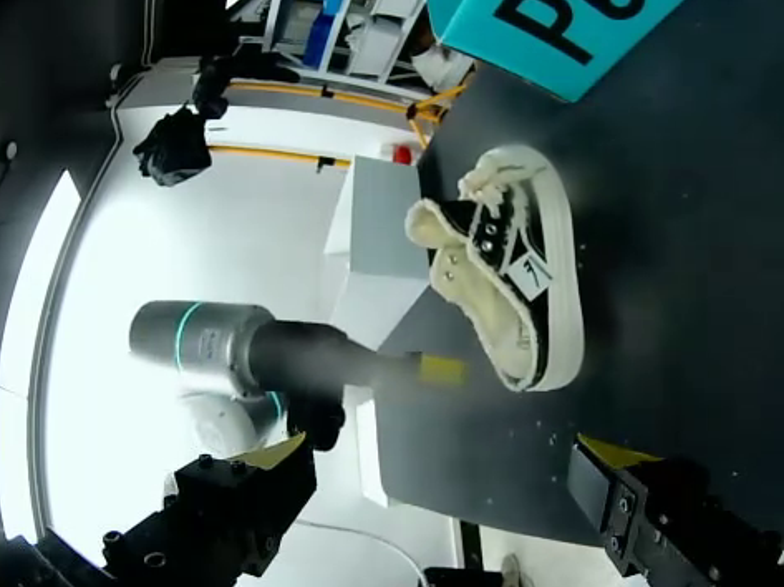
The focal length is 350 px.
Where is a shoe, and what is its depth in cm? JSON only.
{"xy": [503, 266], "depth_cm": 28.1}
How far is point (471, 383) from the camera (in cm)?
45.3
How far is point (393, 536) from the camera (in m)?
1.552
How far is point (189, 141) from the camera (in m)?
1.095
